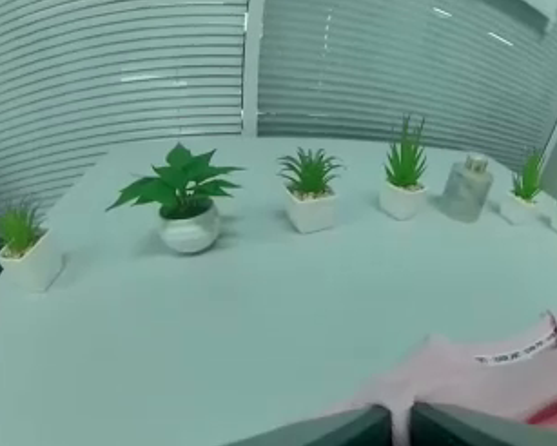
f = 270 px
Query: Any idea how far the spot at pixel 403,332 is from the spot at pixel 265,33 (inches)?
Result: 26.8 inches.
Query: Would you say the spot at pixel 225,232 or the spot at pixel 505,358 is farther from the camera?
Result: The spot at pixel 225,232.
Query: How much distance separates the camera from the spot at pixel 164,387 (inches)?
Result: 6.9 inches.
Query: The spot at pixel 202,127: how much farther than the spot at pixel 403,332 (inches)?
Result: 20.2 inches.
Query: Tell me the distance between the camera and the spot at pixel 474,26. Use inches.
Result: 22.3 inches.
